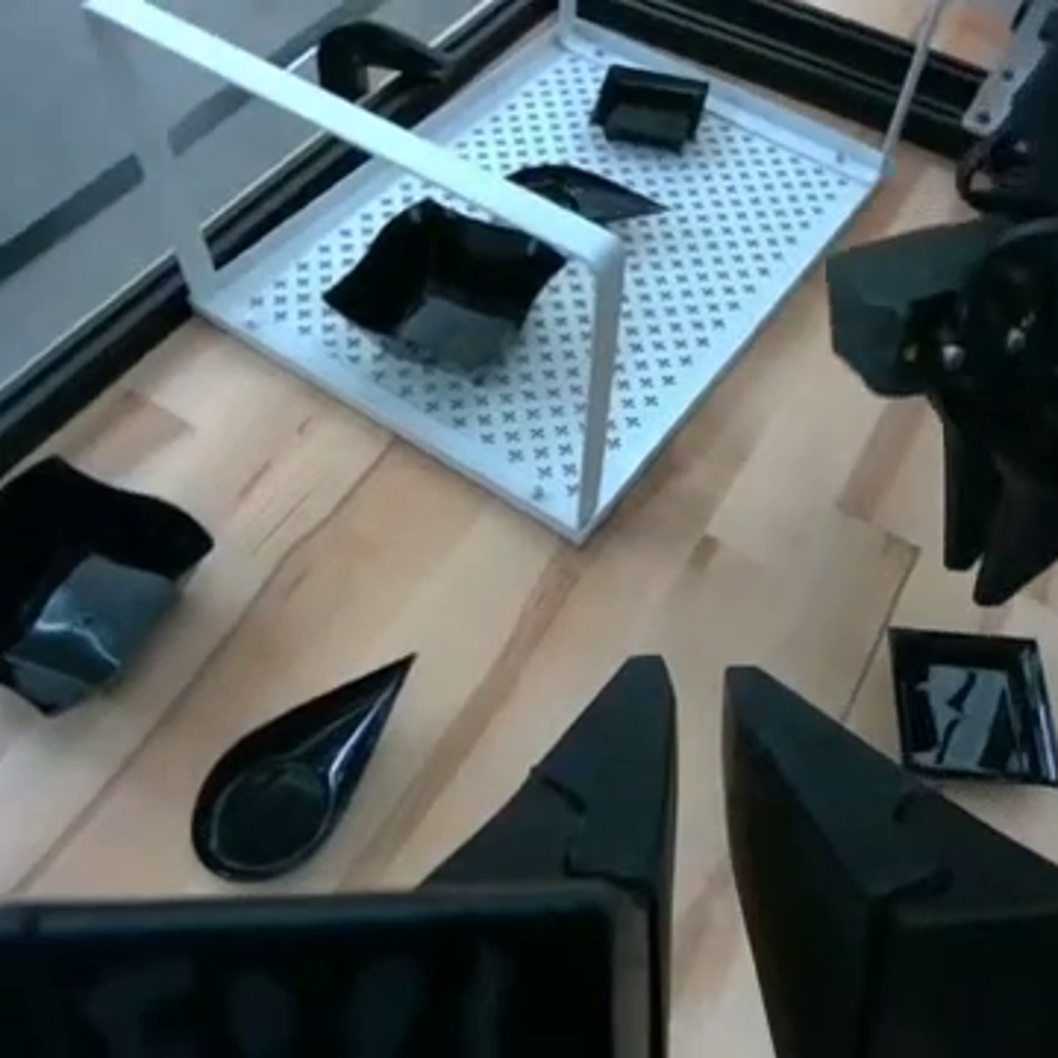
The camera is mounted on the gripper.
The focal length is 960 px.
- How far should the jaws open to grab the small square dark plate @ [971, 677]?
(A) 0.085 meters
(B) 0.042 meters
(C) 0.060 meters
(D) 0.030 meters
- (C) 0.060 meters
